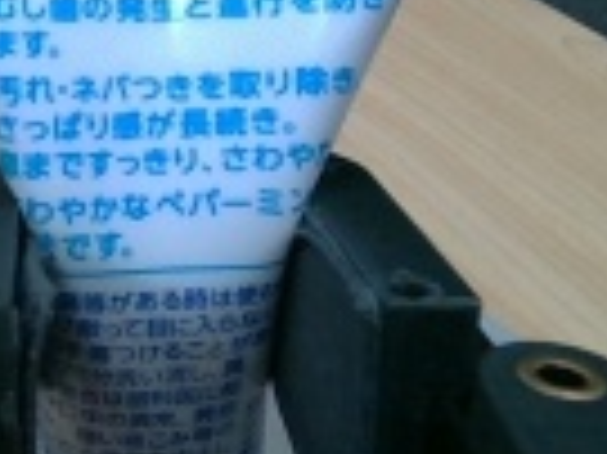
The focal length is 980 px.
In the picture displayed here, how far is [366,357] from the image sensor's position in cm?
7.8

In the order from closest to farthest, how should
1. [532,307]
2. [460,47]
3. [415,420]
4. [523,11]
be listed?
[415,420] < [532,307] < [460,47] < [523,11]

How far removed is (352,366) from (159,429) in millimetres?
22

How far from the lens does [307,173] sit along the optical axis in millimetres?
87

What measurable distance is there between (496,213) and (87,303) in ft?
0.854

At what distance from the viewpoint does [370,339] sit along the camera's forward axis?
77mm

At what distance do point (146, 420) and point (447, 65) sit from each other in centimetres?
30.9

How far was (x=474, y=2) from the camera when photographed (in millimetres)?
414

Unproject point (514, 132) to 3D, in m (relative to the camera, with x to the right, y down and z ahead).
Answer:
(0.070, -0.033, 0.364)

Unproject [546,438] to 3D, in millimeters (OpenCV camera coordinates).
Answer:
(15, 13, 69)

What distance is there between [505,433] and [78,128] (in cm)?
3.9

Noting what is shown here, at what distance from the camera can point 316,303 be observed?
0.281 feet

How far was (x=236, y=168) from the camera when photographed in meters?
0.084

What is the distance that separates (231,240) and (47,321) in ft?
0.057

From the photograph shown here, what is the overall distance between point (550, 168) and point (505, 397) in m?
0.293

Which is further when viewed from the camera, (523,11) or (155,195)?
(523,11)

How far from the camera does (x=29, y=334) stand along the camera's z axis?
7.6 centimetres

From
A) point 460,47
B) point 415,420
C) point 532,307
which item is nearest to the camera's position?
point 415,420

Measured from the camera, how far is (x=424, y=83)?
0.373m

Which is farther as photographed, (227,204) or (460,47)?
(460,47)

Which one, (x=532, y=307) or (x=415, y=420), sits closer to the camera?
(x=415, y=420)

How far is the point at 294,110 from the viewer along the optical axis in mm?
84

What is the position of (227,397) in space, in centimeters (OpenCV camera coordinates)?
(-0.7, 1.6, 9.3)
